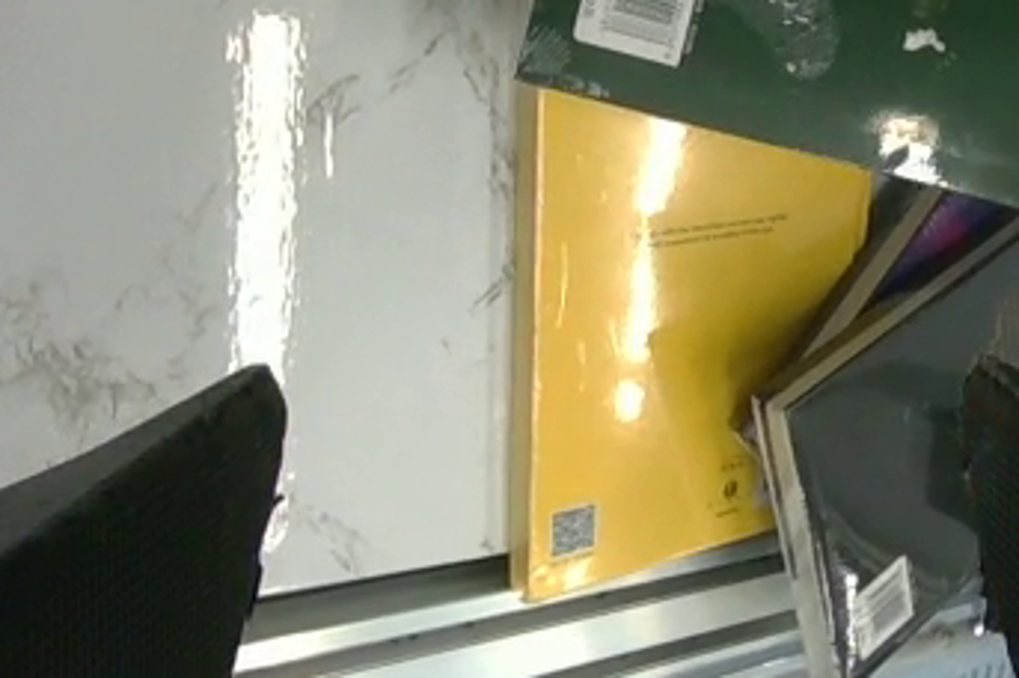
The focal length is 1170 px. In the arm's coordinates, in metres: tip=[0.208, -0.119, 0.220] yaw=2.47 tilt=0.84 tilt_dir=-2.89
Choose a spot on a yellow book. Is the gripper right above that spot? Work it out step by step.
Yellow book: at (678, 248)
Going straight down, the gripper lands at: (192, 160)
Error right in the picture ≈ 0.156 m
Error up in the picture ≈ -0.045 m
Picture right, in the arm's axes = (cos(yaw), sin(yaw)) = (cos(2.47), sin(2.47)) = (-0.783, 0.622)
Picture up, in the arm's axes = (-sin(yaw), cos(yaw)) = (-0.622, -0.783)
Move = error right × picture right + error up × picture up = 0.156 × (-0.783, 0.622) + (-0.045) × (-0.622, -0.783) = (-0.094, 0.132) m
New position = tip + move = (0.208, -0.119) + (-0.094, 0.132) = (0.114, 0.013) m
Distance to move = √((-0.094)² + 0.132²) = 0.162 m
Lined up (within 0.02 m)? 0.162 ≥ 0.02, so no
